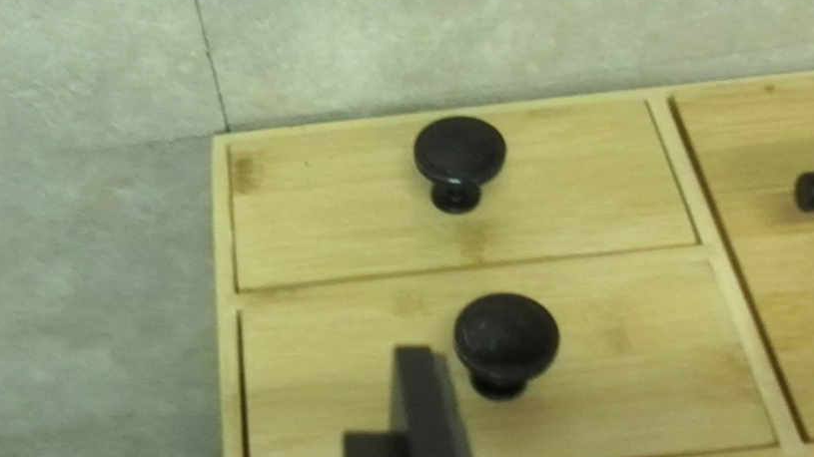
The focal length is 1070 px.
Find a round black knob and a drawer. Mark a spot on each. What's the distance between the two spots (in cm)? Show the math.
Round black knob: pixel (503, 328), depth ≈ 30.8 cm
Drawer: pixel (643, 392), depth ≈ 32.0 cm
Gap across the image ≈ 4.8 cm
Depth gap = 32.0 − 30.8 = 1.2 cm
Total distance = √(gap across the image² + depth gap²) = √(4.8² + 1.2²) = 4.9 cm
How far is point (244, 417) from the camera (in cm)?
32.9
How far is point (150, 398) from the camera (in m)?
0.55
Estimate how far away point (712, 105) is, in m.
0.39
